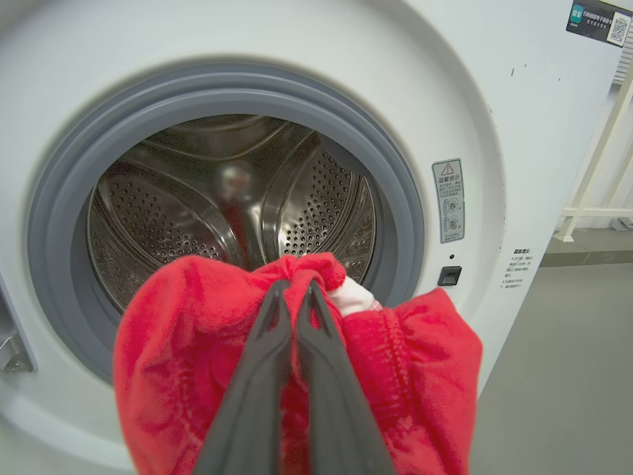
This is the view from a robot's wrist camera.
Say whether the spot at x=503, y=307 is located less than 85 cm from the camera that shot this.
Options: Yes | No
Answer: Yes
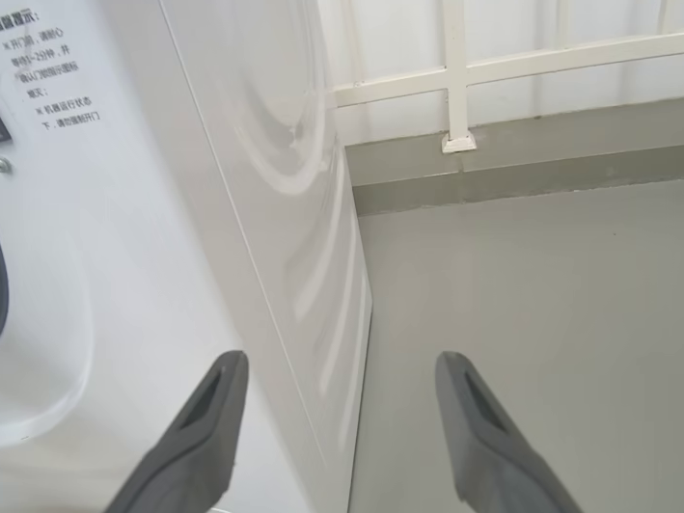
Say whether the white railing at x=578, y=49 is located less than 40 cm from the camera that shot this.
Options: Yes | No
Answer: No
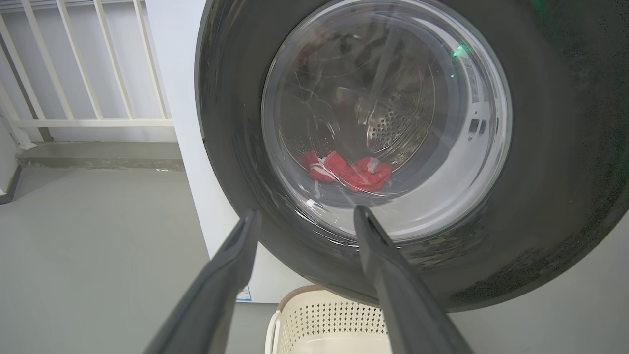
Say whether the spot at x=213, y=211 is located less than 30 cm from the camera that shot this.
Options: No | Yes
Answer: No
